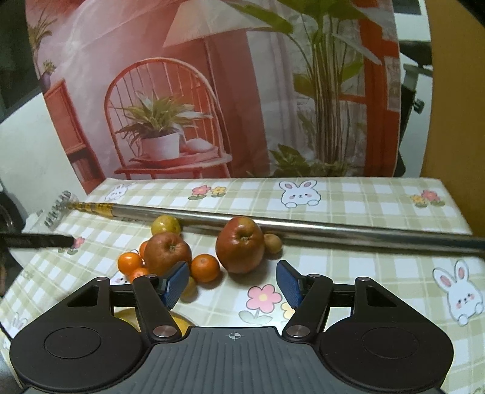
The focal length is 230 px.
<question>To drag the smaller red apple at (166, 253) away from the large red apple at (239, 248), should I pull it rightward in the picture? Format: JSON</question>
<answer>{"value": "no"}</answer>
<question>A cursor meant for the small brown fruit at (272, 242) was placed on the smaller red apple at (166, 253) by mistake. Which direction, as seen in this photo, corrects it: right or left? Format: JSON</question>
<answer>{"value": "right"}</answer>
<question>Hauling the large red apple at (239, 248) over to the yellow-green fruit at (166, 225), which side of the large red apple at (239, 248) is the trailing side, right or left? Format: JSON</question>
<answer>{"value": "right"}</answer>
